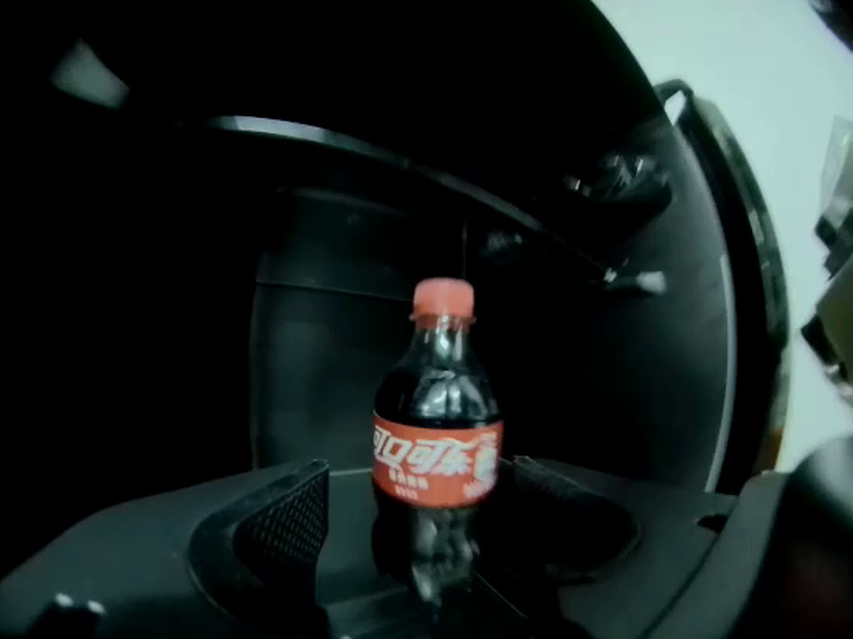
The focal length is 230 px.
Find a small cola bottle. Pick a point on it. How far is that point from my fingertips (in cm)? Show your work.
Where the fingertips would meet: at (447, 448), depth ≈ 11.0 cm
Small cola bottle: at (438, 442), depth ≈ 7.8 cm
Forward = object depth - fingertip depth = 7.8 - 11.0 = -3.2 cm
Right of the fingertips ≈ -0.6 cm
Down from the fingertips ≈ -1.8 cm
Total distance = sqrt(forward^2 + right^2 + down^2) = sqrt((-3.2)^2 + (-0.6)^2 + (-1.8)^2) = 3.7 cm
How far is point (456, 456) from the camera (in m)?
0.08
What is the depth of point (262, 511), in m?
0.05
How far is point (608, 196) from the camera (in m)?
0.15
